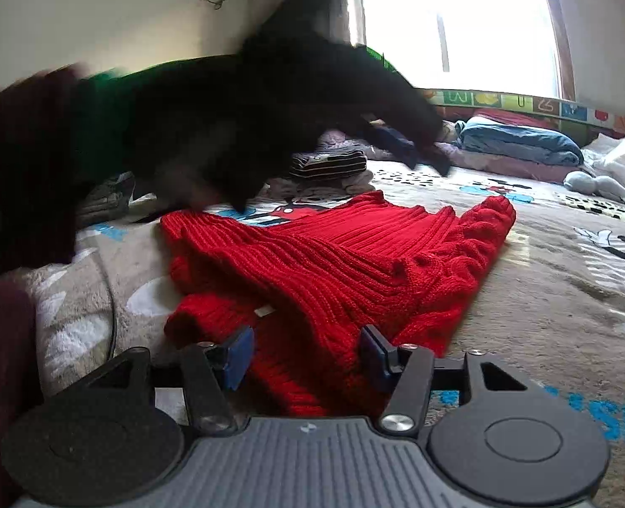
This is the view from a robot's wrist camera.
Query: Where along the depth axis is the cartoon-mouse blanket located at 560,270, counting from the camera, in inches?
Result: about 9.6 in
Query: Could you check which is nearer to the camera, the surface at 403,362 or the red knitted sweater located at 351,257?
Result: the surface at 403,362
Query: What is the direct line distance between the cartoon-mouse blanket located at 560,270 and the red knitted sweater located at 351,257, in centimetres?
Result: about 22.7 cm
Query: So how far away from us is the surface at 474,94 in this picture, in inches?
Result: about 53.6 in
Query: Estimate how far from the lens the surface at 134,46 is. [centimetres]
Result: about 139.2 cm
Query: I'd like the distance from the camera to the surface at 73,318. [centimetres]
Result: about 20.9 cm
